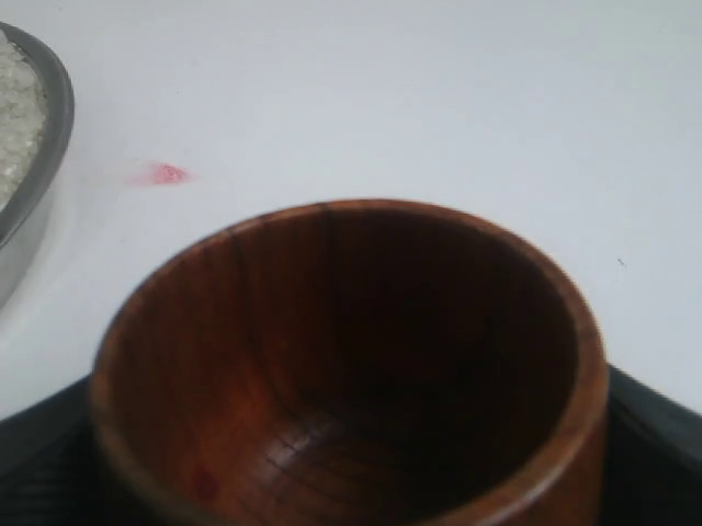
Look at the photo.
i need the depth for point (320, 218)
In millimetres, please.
108 millimetres
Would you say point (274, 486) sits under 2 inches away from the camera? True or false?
False
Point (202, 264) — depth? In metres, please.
0.101 metres
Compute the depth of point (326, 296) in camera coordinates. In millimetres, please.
114 millimetres
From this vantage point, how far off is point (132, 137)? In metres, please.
0.235 metres
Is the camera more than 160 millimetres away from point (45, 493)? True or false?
False
